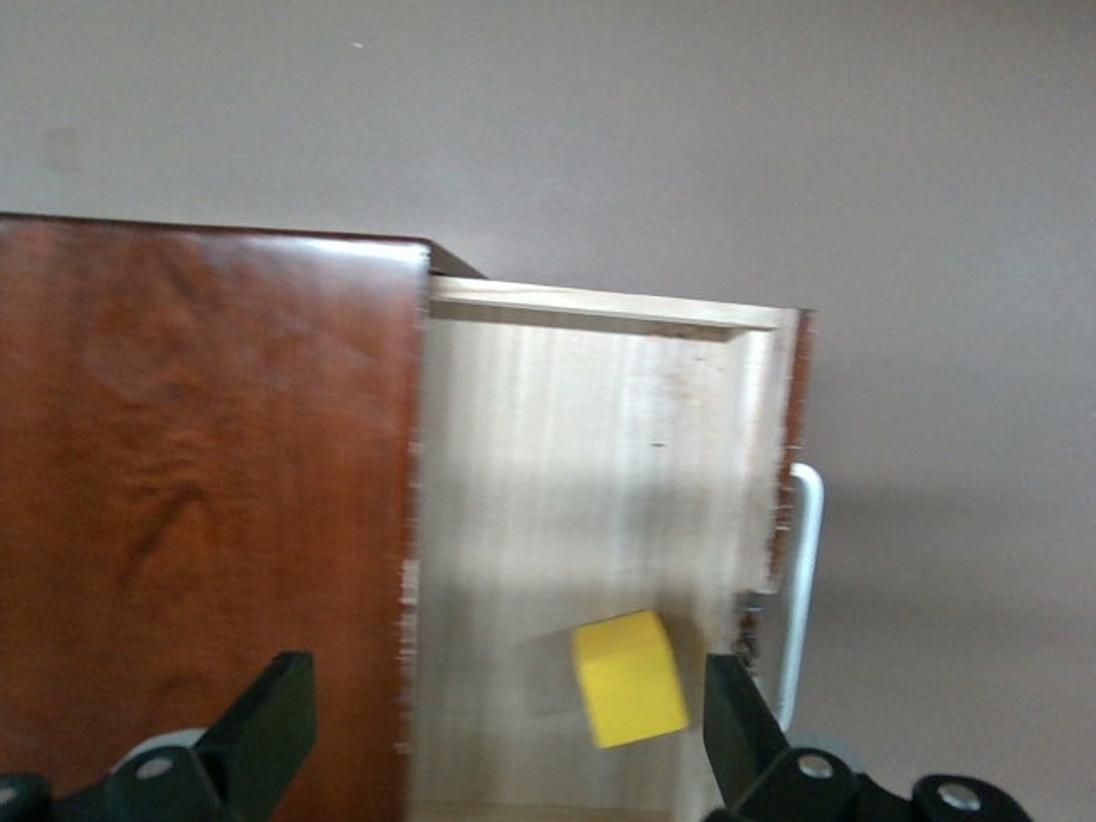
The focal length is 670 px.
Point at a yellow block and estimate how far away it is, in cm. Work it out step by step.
Location: (629, 684)
Edge pixels: (613, 618), (643, 739)
Apparent size = √((643 - 613)² + (739 - 618)²) = 125 px
Physical size ≈ 6.7 cm
Distance from the camera = focal length × physical size / apparent size = 670 × 6.7 / 125 = 35.9 cm
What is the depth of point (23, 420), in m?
0.292
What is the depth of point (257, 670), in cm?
30.4
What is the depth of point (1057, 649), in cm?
50.8
